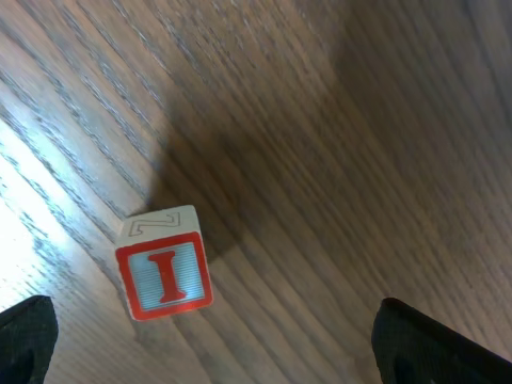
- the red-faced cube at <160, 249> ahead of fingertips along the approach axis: 1.1 in
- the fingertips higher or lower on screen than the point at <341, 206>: Lower
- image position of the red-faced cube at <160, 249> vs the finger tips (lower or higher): Higher
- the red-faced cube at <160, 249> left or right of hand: Left
